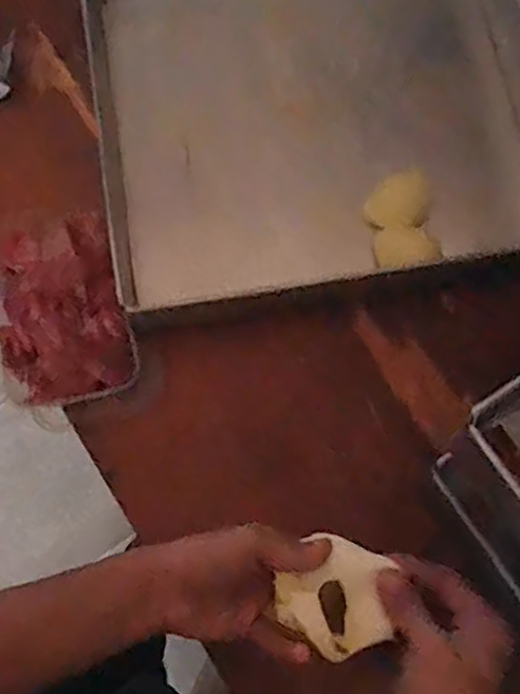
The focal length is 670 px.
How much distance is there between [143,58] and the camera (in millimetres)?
732

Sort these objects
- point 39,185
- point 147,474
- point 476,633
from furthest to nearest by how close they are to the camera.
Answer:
point 39,185, point 147,474, point 476,633

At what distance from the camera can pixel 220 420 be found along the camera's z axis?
61.3 cm

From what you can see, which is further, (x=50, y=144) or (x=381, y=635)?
(x=50, y=144)

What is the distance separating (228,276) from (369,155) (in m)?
0.19

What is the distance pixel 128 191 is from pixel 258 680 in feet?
1.54

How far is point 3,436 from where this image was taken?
4.760ft

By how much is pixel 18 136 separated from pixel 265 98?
0.25 metres

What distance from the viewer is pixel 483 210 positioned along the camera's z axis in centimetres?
64.8

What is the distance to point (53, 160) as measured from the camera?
664 millimetres

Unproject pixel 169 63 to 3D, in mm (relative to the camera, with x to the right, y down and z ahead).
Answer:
(-94, -293, 727)

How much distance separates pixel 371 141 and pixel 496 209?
0.466 feet

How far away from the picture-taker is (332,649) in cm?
37.8

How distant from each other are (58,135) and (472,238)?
40.8 cm

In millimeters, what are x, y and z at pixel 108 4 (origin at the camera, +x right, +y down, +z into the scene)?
(-157, -352, 728)

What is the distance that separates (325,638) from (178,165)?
48.0cm

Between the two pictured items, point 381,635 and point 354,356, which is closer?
point 381,635

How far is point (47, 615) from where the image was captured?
0.38 m

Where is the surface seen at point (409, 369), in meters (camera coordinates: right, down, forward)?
(0.134, 0.021, 0.601)

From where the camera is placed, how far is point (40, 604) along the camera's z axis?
1.252 feet

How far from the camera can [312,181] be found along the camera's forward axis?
0.68m

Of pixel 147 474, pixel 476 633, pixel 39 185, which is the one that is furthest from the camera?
pixel 39 185
